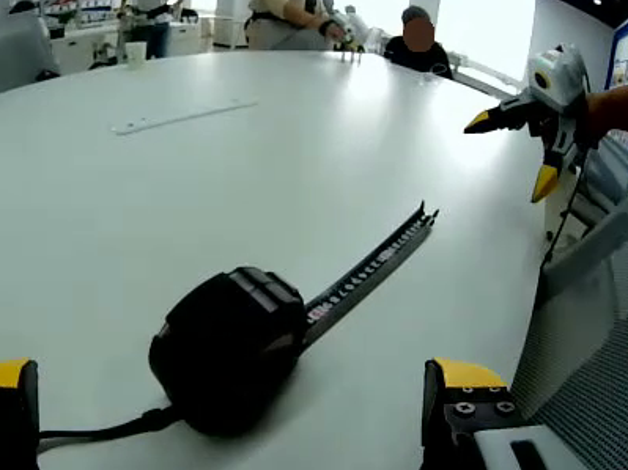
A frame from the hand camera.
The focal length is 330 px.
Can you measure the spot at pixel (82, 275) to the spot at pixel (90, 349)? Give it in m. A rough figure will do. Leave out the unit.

0.08

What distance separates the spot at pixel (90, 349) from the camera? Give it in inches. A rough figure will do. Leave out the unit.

7

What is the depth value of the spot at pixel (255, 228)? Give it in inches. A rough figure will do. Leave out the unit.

13

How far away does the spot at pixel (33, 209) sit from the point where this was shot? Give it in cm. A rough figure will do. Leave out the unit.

27

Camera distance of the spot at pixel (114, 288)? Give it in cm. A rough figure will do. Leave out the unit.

23

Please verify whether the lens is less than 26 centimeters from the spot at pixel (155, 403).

yes

